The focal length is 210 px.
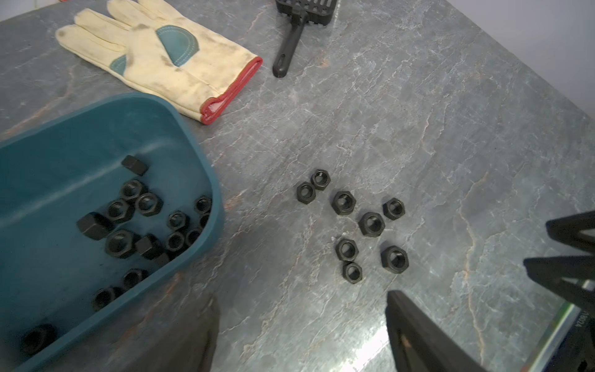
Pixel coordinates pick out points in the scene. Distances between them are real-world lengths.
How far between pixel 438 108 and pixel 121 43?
1.489 ft

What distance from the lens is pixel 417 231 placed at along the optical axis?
242 millimetres

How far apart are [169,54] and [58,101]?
144 millimetres

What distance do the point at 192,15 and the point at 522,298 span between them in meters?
0.565

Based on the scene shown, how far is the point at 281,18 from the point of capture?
0.347 metres

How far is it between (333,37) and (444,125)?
21.5cm

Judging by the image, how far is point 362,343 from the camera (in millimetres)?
201

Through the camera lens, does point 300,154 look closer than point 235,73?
Yes

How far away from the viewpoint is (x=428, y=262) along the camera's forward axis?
23.2cm

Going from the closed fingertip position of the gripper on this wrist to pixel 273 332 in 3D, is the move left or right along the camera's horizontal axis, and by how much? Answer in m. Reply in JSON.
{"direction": "left", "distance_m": 0.025}

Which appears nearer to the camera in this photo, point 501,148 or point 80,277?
point 80,277

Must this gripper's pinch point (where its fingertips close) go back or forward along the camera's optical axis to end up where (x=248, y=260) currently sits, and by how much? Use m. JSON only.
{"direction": "forward", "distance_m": 0.122}

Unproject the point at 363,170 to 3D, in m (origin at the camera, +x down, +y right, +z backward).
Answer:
(-0.015, 0.081, -0.264)

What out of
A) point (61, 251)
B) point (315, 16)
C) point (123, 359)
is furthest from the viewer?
point (315, 16)

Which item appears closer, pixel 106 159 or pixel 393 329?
pixel 393 329

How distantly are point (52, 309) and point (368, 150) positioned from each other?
0.356 m

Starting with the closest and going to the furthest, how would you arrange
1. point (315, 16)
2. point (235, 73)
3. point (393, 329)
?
point (393, 329)
point (235, 73)
point (315, 16)

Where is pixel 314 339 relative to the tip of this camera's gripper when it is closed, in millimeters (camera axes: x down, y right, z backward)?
(89, 14, -103)

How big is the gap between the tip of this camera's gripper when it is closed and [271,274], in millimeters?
128

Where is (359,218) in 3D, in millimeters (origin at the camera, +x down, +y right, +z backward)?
(38, 70, -242)

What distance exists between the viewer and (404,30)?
0.364 metres

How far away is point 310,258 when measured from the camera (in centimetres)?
22.3

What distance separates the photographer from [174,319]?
19.5cm

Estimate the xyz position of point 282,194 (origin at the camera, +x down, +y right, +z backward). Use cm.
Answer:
(1.3, -2.0, -24.4)

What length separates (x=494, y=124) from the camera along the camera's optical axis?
30.8 cm

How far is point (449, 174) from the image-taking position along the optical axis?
27.2cm

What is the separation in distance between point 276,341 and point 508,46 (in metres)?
0.559
